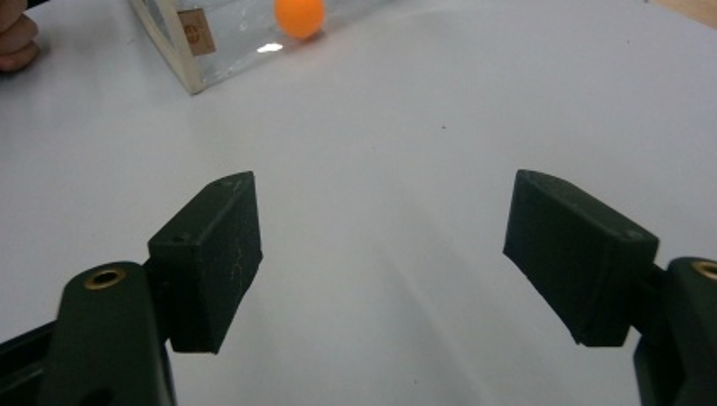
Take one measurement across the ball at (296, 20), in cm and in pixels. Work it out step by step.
Real span ≈ 3.6 cm
Edge pixels: (278, 20), (323, 20)
Apparent span = 323 − 278 = 45 px
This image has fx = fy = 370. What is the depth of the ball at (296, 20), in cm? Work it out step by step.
Depth = focal length × real span ÷ apparent span = 370 × 3.6 ÷ 45 = 29.6 cm
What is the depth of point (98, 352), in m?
0.052
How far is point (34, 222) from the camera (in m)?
0.238
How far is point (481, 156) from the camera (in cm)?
22.1
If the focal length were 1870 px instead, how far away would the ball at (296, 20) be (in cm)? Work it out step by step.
Depth = focal length × real span ÷ apparent span = 1870 × 3.6 ÷ 45 = 149.6 cm
